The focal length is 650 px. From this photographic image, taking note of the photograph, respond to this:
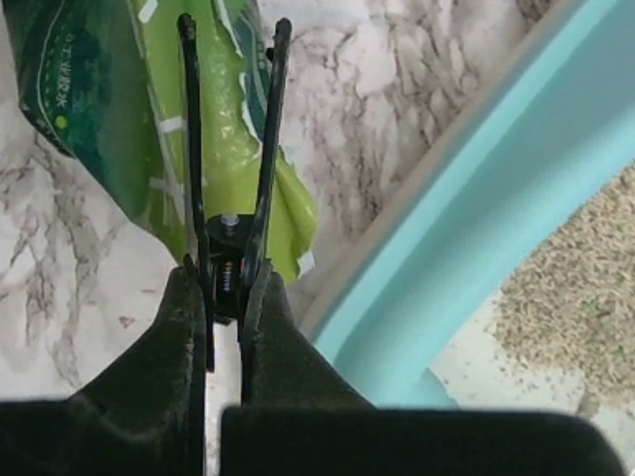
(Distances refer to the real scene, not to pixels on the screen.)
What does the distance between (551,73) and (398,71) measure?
0.10 meters

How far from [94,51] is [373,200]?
0.734 feet

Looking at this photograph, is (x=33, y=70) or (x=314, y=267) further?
(x=314, y=267)

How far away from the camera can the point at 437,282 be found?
29.4cm

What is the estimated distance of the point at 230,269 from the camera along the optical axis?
13.7 cm

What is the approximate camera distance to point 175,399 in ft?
0.26

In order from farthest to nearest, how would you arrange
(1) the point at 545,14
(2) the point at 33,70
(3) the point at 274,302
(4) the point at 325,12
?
(1) the point at 545,14 > (4) the point at 325,12 > (2) the point at 33,70 > (3) the point at 274,302

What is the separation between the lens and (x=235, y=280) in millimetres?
136

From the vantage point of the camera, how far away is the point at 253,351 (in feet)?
0.32

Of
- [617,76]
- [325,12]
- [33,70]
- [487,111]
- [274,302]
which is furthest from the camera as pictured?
[325,12]

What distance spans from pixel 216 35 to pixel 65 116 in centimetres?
7.4

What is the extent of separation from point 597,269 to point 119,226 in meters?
0.31

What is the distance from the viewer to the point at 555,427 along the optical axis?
0.117 ft

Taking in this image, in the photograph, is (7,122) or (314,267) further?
(314,267)

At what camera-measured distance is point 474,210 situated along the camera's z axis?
0.30m

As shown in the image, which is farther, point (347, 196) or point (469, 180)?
point (347, 196)

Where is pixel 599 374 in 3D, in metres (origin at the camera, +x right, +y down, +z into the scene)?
(0.195, 0.094, 0.472)

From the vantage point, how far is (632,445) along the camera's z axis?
1.594 feet

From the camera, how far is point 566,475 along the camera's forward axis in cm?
3.4

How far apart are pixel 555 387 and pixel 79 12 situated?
1.287ft

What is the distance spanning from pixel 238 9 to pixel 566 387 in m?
0.37

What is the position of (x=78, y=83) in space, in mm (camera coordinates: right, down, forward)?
(-85, -55, 220)

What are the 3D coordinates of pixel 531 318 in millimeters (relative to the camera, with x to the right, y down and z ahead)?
(142, 53, 448)
